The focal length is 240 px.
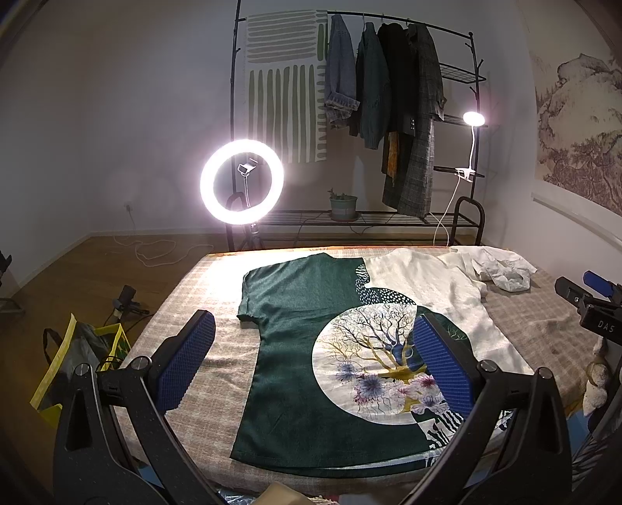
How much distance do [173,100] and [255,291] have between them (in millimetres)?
1616

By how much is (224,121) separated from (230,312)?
1352 mm

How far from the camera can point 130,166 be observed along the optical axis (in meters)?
1.428

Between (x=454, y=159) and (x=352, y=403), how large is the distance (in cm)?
170.8

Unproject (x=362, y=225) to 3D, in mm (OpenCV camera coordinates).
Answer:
(262, -107, 1184)

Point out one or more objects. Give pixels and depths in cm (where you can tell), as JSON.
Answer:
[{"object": "checked bed cover", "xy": [202, 404], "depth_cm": 26.0}, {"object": "lit ring light", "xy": [242, 181]}, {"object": "yellow bag", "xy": [78, 357]}]

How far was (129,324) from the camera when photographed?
731 mm

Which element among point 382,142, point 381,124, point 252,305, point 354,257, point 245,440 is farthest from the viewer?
point 382,142

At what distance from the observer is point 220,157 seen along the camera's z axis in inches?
21.67

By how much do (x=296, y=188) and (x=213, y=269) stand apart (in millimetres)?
1041

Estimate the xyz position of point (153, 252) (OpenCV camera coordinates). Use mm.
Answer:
(-1043, 40, 1345)

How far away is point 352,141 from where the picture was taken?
4.664 feet

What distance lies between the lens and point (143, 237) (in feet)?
5.216

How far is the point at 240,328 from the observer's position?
0.416 m

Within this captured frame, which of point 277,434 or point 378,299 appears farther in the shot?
point 378,299

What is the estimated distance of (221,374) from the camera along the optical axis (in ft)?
1.034

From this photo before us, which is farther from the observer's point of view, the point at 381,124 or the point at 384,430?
the point at 381,124

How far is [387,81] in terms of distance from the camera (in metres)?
0.795
